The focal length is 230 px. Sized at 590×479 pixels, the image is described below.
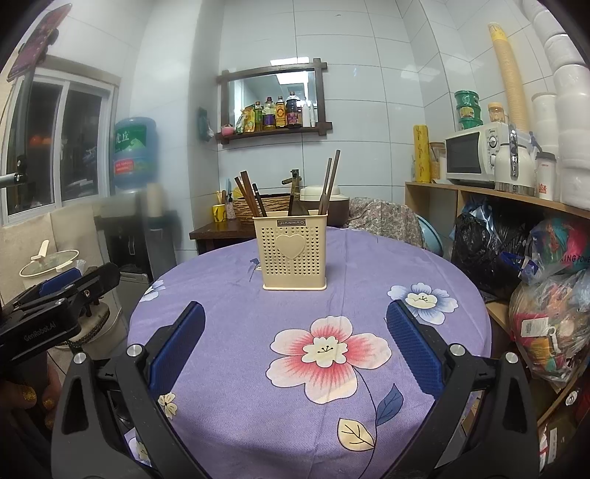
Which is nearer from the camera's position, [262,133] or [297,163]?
[262,133]

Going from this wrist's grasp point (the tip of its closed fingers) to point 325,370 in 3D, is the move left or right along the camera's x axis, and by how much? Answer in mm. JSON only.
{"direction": "right", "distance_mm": 36}

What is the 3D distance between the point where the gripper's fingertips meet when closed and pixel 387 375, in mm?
189

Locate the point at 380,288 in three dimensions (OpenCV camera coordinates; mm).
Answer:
(171, 102, 428)

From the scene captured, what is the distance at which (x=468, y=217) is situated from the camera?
2.220 ft

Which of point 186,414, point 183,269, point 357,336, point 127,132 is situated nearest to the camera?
point 186,414

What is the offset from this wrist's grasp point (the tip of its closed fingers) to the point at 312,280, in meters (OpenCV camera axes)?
(0.033, 0.048, 0.316)

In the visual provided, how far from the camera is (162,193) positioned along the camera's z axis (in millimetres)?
942

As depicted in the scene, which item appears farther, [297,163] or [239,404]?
[297,163]

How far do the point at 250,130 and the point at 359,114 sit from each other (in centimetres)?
71.7

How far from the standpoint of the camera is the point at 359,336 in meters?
0.298

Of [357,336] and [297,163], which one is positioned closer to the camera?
[357,336]

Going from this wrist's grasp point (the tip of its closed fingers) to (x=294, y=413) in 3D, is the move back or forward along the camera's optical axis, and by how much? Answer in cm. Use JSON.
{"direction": "forward", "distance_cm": 5.2}

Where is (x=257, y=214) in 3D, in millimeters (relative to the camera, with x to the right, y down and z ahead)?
(-73, -44, 425)

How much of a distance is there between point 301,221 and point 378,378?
28.8cm

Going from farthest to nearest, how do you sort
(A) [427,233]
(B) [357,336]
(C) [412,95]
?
1. (C) [412,95]
2. (A) [427,233]
3. (B) [357,336]

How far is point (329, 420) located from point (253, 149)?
4.904ft

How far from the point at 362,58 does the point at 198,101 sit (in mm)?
1138

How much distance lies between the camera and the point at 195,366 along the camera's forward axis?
24.5cm

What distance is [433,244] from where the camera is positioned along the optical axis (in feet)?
3.570

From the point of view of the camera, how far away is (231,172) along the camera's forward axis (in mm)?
1460

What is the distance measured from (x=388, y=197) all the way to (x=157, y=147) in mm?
1474

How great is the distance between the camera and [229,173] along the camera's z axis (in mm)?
1463

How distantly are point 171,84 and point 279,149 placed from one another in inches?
32.56

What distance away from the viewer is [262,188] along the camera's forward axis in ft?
4.824

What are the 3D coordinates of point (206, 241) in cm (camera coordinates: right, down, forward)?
(-46.5, 1.7, 112.1)

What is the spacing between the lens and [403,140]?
130.4cm
